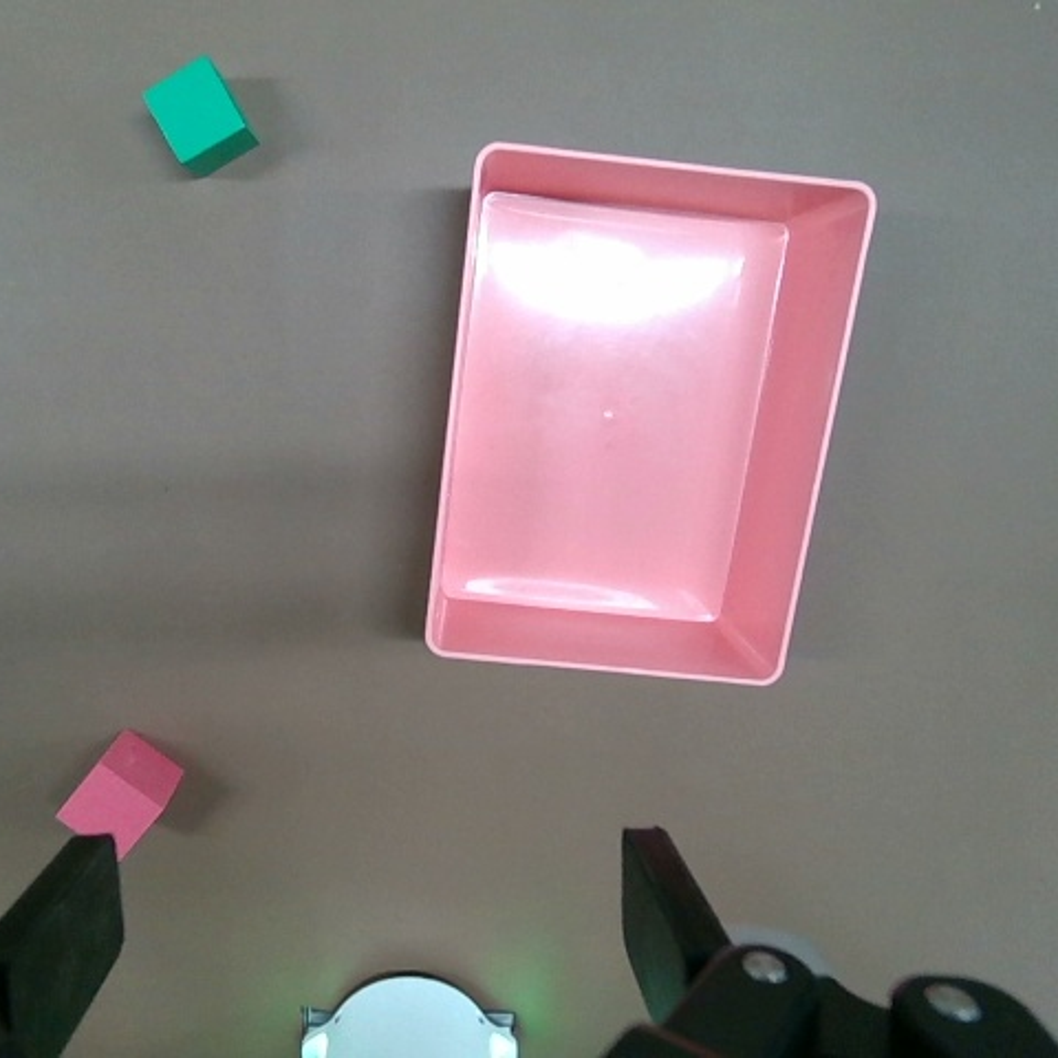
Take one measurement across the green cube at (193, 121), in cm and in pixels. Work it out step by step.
Physical size ≈ 5.0 cm
Edge pixels: (166, 137), (234, 99)
Size in pixels = √((234 − 166)² + (137 − 99)²) = 78 px
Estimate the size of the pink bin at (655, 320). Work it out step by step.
Physical size ≈ 33.2 cm
Edge pixels: (622, 670), (677, 164)
Size in pixels = √((677 − 622)² + (670 − 164)²) = 509 px
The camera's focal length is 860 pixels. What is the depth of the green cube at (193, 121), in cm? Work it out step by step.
Distance = focal length × physical size / size in pixels = 860 × 5.0 / 78 = 55.1 cm
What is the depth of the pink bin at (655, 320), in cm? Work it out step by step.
Distance = focal length × physical size / size in pixels = 860 × 33.2 / 509 = 56.1 cm
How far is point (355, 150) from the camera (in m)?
0.59
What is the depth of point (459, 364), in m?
0.57
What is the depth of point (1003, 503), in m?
0.65
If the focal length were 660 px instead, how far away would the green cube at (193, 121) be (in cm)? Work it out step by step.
Distance = focal length × physical size / size in pixels = 660 × 5.0 / 78 = 42.3 cm
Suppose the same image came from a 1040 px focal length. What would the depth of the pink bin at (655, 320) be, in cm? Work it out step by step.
Distance = focal length × physical size / size in pixels = 1040 × 33.2 / 509 = 67.8 cm
